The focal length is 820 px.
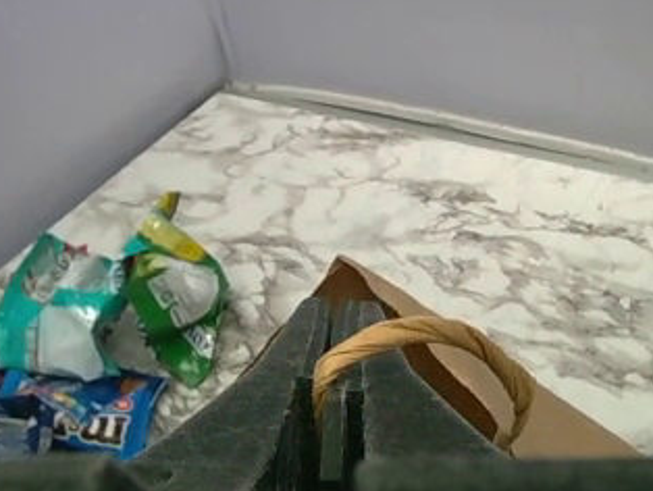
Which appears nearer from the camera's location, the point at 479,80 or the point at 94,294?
the point at 94,294

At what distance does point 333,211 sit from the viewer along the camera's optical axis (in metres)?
0.796

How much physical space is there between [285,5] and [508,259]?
416mm

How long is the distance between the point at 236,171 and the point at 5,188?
0.792ft

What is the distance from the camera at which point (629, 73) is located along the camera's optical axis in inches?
27.49

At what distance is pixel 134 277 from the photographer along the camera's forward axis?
65.6cm

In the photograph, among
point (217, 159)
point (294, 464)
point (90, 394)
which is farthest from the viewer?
point (217, 159)

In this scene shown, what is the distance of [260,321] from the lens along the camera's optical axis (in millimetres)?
707

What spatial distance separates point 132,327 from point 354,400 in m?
0.596

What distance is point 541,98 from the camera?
0.778 m

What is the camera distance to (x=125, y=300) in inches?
25.98

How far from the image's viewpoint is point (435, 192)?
0.776m

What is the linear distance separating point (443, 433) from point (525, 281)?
1.956 ft

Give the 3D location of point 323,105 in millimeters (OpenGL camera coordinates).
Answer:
(-3, 163, -947)

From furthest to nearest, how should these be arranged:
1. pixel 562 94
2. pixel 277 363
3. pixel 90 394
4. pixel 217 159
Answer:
pixel 217 159 > pixel 562 94 > pixel 90 394 > pixel 277 363

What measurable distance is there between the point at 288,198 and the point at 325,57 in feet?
0.665

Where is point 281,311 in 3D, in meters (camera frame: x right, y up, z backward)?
(-0.038, -0.056, -0.712)

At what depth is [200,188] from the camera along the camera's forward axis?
0.882 meters

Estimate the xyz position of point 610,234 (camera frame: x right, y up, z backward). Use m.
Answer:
(0.239, 0.010, -0.676)

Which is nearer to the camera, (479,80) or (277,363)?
(277,363)

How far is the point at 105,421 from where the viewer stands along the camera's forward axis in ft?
1.993

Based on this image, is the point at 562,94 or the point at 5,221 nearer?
the point at 562,94

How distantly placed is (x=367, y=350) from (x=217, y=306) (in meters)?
0.592
